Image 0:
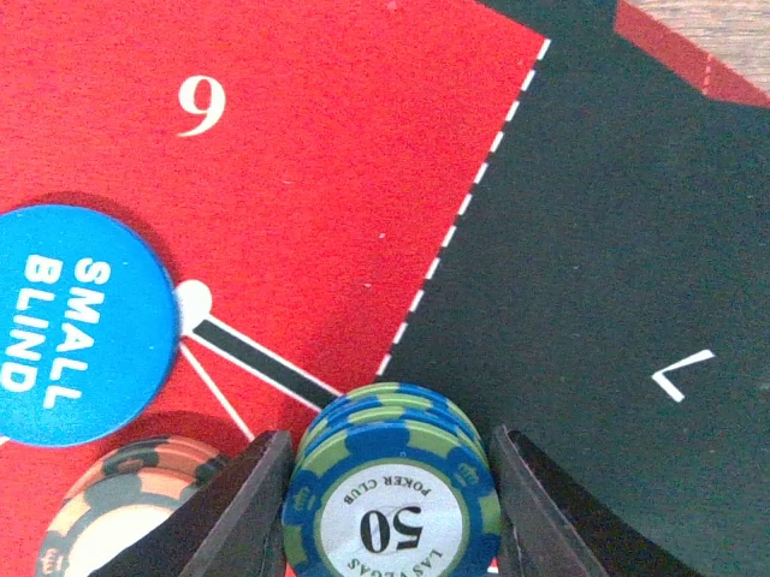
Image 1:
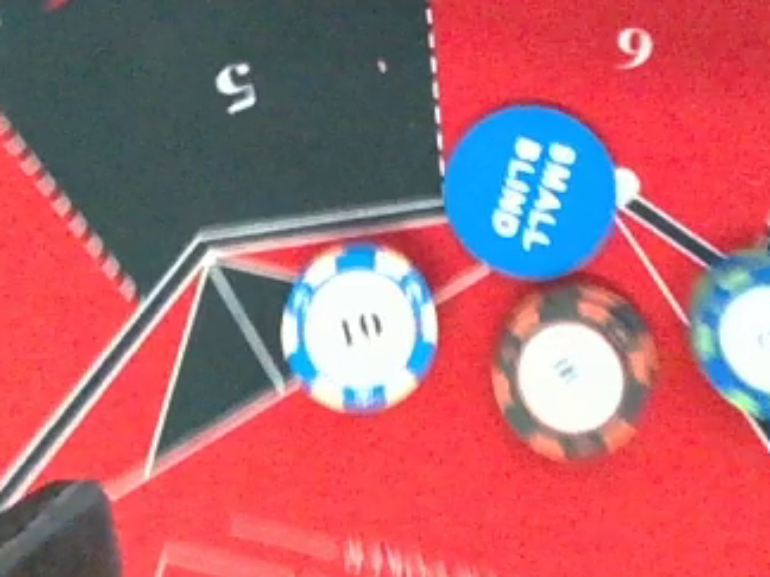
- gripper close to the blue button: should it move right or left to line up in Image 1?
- right
